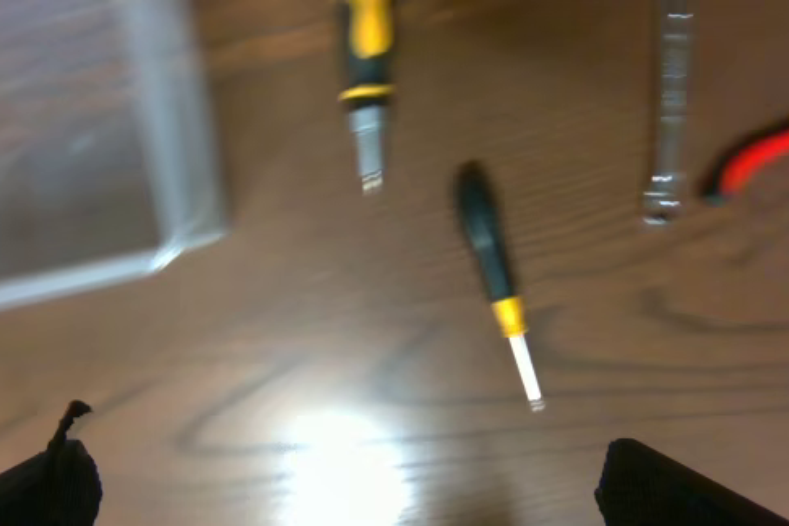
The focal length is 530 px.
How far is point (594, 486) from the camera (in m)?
0.329
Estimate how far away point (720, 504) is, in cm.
7.0
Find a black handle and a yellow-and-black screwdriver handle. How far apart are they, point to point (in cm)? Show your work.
Black handle: pixel (476, 208), depth ≈ 31.0 cm
Yellow-and-black screwdriver handle: pixel (357, 46), depth ≈ 29.0 cm
Difference in the image plane ≈ 11.2 cm
Depth difference = 31.0 - 29.0 = 2.0 cm
Total distance = √(difference in the image plane² + depth difference²) = √(11.2² + 2.0²) = 11.4 cm
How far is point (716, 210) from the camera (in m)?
0.301
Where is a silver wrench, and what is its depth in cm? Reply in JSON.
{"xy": [661, 202], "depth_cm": 30.4}
